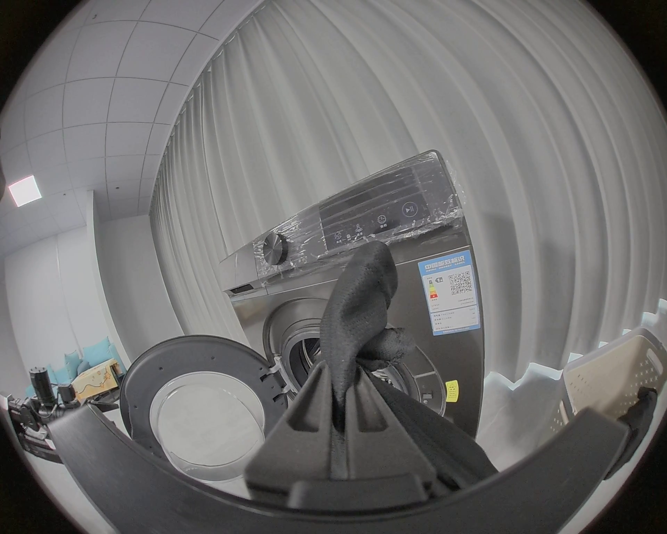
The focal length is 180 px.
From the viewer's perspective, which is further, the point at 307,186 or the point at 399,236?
the point at 307,186

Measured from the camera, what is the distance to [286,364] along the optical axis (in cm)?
45.0

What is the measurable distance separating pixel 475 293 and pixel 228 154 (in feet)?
4.489

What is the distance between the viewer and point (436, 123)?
19.18 inches

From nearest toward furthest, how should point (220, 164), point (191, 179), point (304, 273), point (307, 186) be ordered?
point (304, 273) → point (307, 186) → point (220, 164) → point (191, 179)

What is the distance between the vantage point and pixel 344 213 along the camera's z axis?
10.16 inches

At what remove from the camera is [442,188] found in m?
0.185

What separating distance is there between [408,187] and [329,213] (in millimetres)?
122

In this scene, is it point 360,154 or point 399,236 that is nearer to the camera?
point 399,236

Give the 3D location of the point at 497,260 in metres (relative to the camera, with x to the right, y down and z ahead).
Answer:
(0.582, -0.024, 0.505)

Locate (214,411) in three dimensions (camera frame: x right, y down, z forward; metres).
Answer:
(-0.303, 0.364, 0.320)

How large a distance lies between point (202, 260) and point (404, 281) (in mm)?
1788

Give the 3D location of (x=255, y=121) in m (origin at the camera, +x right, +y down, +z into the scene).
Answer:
(-0.455, -0.843, 0.811)

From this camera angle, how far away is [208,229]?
124.0 centimetres

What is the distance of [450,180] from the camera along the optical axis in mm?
182

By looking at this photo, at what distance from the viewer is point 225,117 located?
891 mm

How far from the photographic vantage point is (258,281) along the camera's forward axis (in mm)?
384

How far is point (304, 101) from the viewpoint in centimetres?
69.2

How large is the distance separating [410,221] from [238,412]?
21.70 inches

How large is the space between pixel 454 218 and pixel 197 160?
181.7 centimetres

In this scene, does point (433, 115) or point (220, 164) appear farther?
point (220, 164)

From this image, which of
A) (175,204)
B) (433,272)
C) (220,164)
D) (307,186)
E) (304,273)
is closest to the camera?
(433,272)

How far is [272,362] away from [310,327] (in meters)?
0.239
